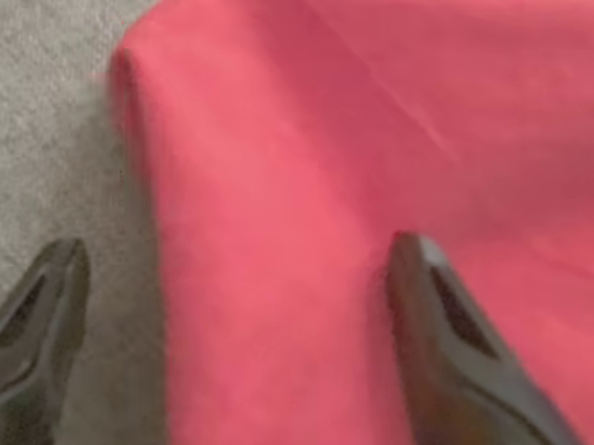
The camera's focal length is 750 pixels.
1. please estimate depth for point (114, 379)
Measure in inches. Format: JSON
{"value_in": 4.8}
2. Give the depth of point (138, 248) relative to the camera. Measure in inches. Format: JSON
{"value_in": 5.2}
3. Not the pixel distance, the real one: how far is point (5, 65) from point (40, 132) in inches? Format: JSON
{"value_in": 0.6}
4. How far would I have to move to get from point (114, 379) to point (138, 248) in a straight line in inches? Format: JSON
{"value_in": 0.9}
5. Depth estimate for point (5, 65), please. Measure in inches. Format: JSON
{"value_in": 5.3}
